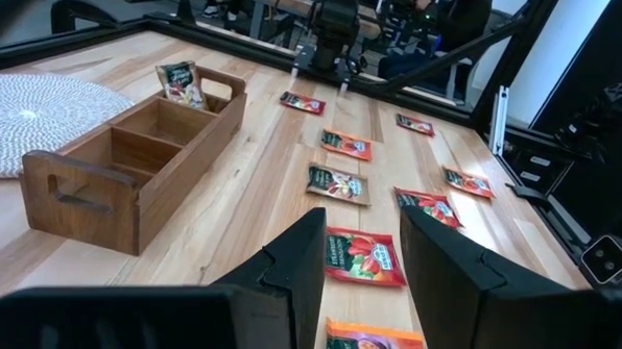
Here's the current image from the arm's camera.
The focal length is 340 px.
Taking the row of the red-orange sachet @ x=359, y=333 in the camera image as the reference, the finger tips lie above it.
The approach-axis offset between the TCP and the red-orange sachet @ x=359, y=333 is 90 millimeters.
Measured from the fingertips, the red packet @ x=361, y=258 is 208 millimeters away.
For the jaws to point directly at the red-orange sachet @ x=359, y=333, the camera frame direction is down.
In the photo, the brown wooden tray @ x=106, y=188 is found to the left of the gripper.
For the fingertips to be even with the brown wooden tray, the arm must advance 100 millimeters.
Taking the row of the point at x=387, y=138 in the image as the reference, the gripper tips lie below it.
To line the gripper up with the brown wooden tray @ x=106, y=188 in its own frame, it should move 157 millimeters left and 32 millimeters down.
